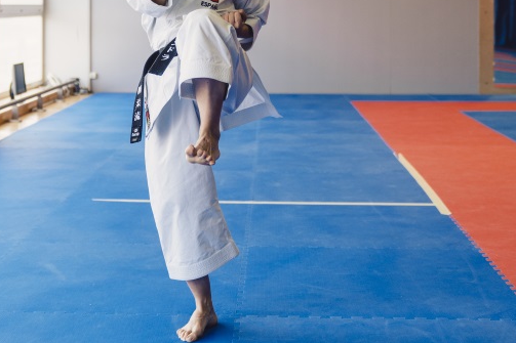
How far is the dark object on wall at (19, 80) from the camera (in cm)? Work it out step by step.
Edges: (14, 63), (19, 95)
Actual size ≈ 30.9 cm
Size in pixels = sqrt((19 - 14)^2 + (95 - 63)^2) = 32 px
Focal length ≈ 840 px
Depth = focal length * actual size / size in pixels = 840 * 30.9 / 32 = 811.1 cm
